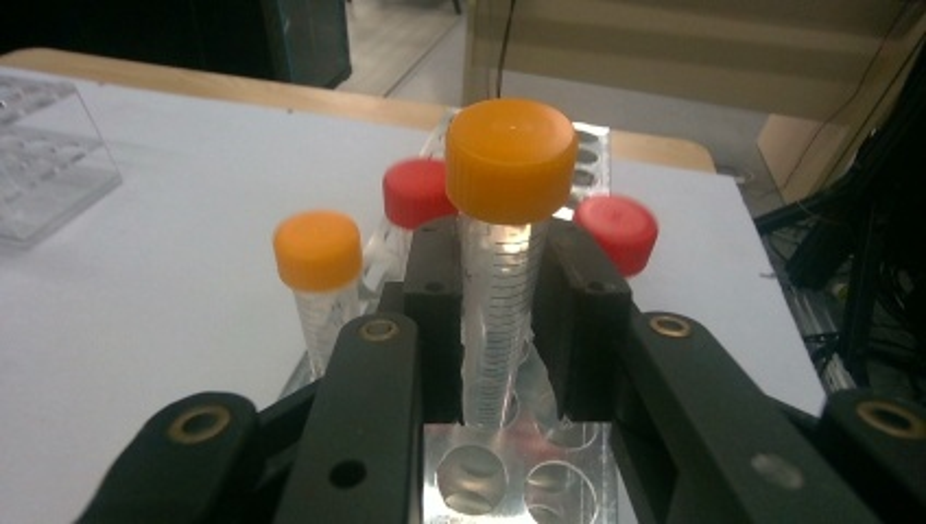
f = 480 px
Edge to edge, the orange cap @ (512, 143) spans 0.7 inches.
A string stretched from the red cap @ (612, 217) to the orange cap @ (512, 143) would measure 2.3 inches.
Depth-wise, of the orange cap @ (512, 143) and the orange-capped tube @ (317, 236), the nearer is the orange cap.
